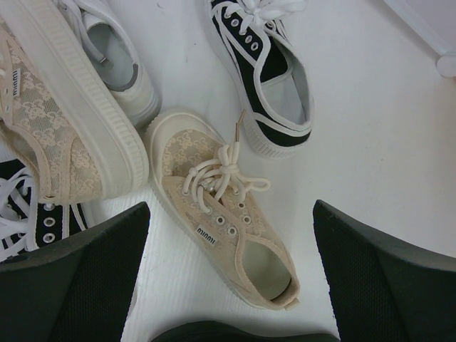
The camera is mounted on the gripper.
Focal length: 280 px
Q1. If only the left half of the picture were blacked out, would the white sneaker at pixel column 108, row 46 be mostly blacked out too?
[1] no
[2] yes
A1. 2

Q2. Would the white sneaker appear on the right or left if this photo were shown mirrored?
[1] right
[2] left
A2. 1

